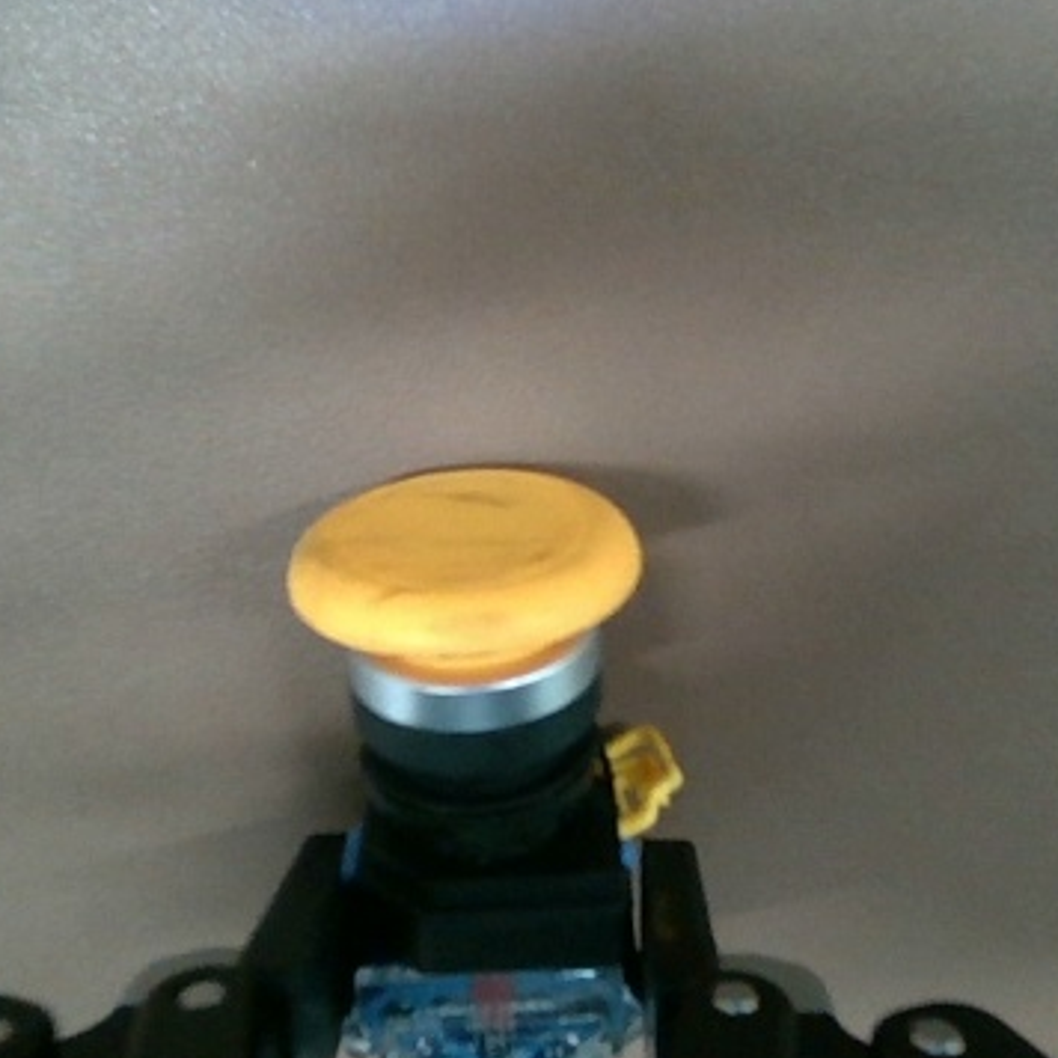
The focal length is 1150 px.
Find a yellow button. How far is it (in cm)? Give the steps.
Pixel: (462, 575)
Opposite edges: (289, 578), (637, 578)
Apparent span = 637 - 289 = 348 px
Real span ~ 3.7 cm
Depth = focal length * real span / apparent span = 1150 * 3.7 / 348 = 12.2 cm
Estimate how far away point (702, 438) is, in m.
0.14
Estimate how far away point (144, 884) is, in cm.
16.3
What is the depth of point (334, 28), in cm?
12.6
